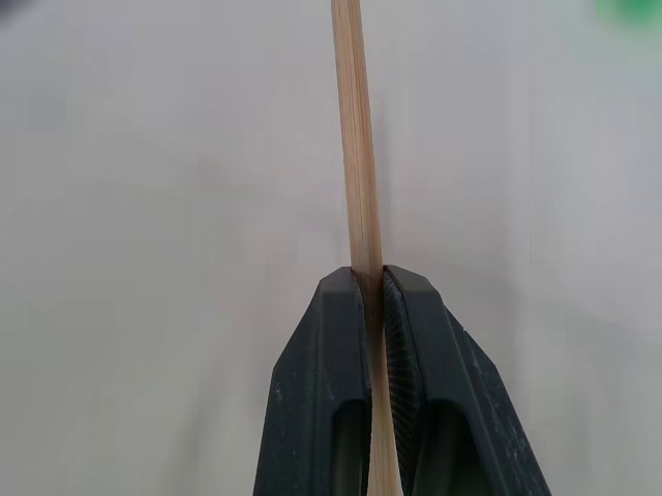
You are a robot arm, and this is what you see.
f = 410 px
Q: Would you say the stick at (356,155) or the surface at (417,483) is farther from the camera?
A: the stick at (356,155)
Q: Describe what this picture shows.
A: A pair of dark gripper fingers holds a long, pale wooden stick against a blurry whitish-grey background.
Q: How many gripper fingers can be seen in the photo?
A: Two
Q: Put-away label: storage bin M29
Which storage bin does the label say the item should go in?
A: Bin M29
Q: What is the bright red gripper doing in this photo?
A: The gripper is black, not red; it's holding a stick.
